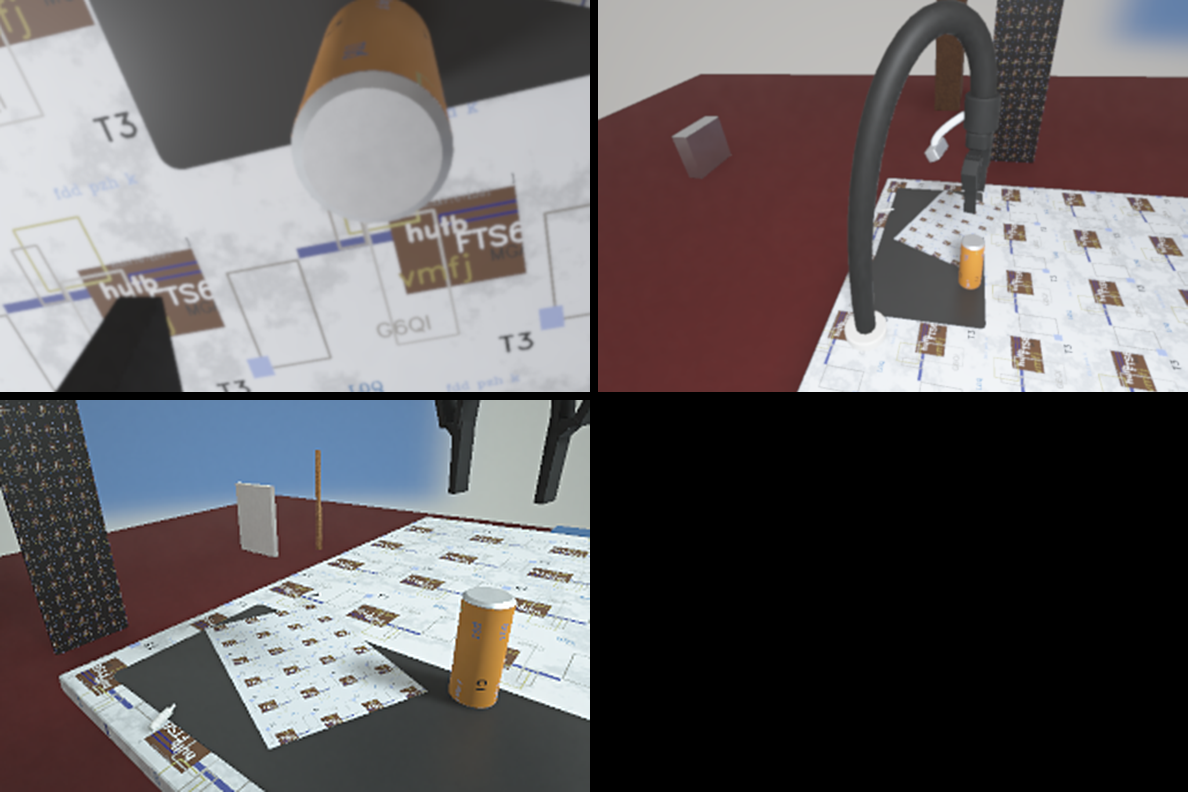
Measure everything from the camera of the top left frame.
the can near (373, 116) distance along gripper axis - 0.10 meters.
